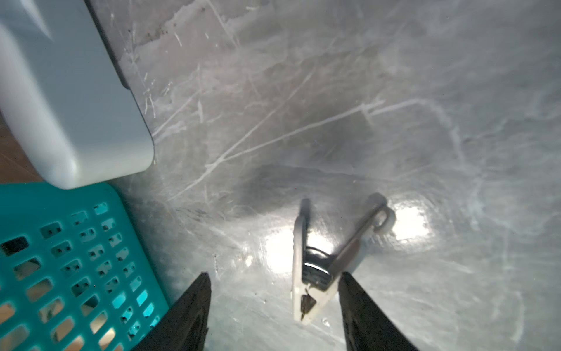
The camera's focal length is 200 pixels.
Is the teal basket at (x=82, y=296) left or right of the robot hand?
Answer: left
